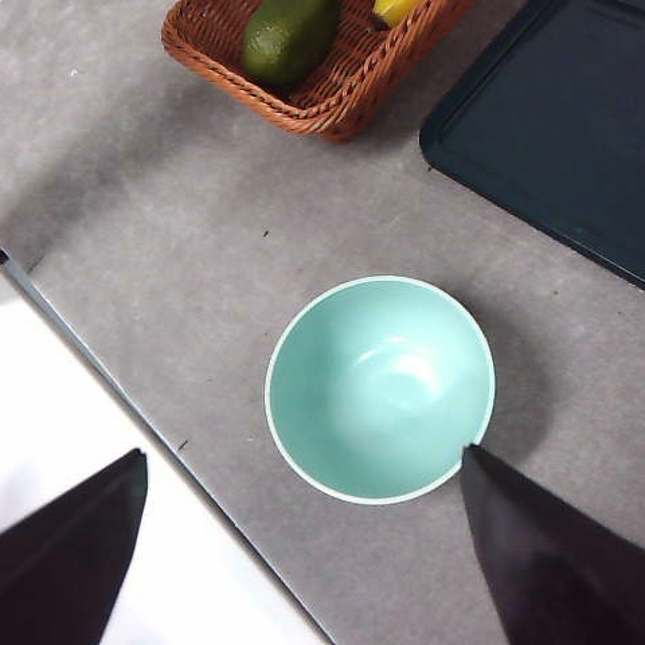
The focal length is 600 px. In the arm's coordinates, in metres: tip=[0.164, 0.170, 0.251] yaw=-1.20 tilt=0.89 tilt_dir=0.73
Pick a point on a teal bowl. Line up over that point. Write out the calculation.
Teal bowl: pixel (379, 386)
Spot straight below the gripper: (474, 554)
Offset right in the picture ~ -0.044 m
Offset up in the picture ~ 0.094 m
Picture right, in the arm's axes = (cos(yaw), sin(yaw)) = (cos(-1.20), sin(-1.20)) = (0.362, -0.932)
Picture up, in the arm's axes = (-sin(yaw), cos(yaw)) = (0.932, 0.362)
Move = offset right * picture right + offset up * picture up = -0.044 * (0.362, -0.932) + 0.094 * (0.932, 0.362) = (0.072, 0.075) m
Target = tip + move = (0.164, 0.170) + (0.072, 0.075) = (0.236, 0.245) m
Distance to move = sqrt(0.072**2 + 0.075**2) = 0.104 m
Lined up before the move (within 0.02 m)? 0.104 >= 0.02, so no
